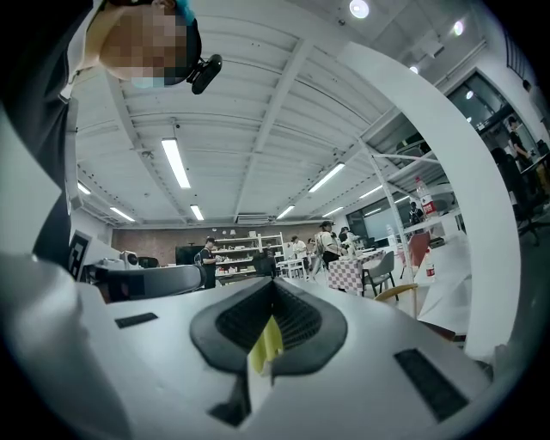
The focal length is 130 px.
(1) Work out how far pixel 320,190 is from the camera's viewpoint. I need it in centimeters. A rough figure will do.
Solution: 418cm
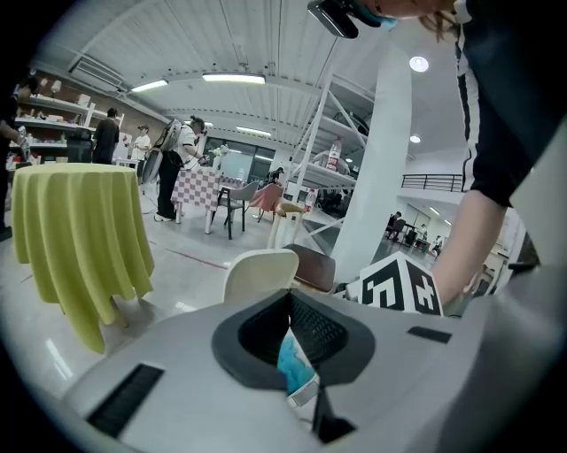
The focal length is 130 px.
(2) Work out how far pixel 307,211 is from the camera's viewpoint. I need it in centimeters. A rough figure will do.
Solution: 115cm
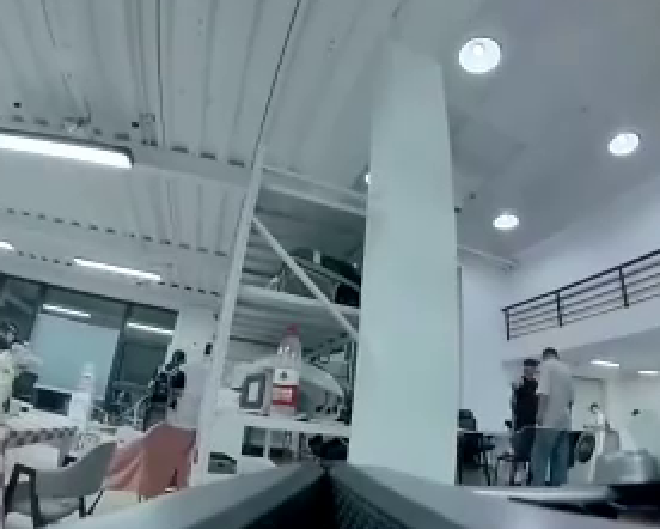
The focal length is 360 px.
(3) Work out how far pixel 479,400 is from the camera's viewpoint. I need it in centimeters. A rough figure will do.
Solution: 689cm
